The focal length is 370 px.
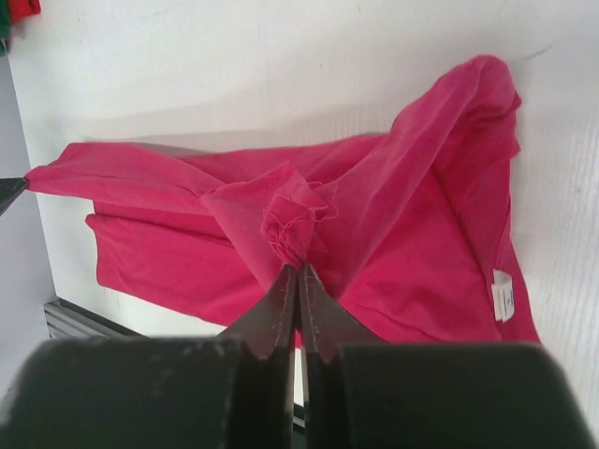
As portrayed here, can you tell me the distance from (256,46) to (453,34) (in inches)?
7.10

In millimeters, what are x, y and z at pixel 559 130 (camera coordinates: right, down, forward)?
(168, -64, 234)

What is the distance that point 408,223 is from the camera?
0.292m

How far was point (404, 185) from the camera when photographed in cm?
18.9

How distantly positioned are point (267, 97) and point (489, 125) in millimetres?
202

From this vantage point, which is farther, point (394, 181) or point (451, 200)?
point (451, 200)

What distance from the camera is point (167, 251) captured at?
0.491 metres

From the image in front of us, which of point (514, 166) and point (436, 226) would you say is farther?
point (436, 226)

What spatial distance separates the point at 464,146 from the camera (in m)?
0.258

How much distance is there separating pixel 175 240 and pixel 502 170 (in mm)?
382

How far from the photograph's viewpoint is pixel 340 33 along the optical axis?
30.1 centimetres

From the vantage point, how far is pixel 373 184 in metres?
0.190

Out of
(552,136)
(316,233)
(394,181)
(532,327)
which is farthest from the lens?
(532,327)

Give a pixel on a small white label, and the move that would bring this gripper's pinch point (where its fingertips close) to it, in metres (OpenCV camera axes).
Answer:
(502, 296), offset (0.134, 0.027, 0.090)

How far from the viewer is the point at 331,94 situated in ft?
1.038

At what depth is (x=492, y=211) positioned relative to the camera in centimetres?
25.1

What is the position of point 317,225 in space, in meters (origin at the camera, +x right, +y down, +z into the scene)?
(0.008, -0.002, 0.164)

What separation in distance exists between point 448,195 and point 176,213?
33.0cm
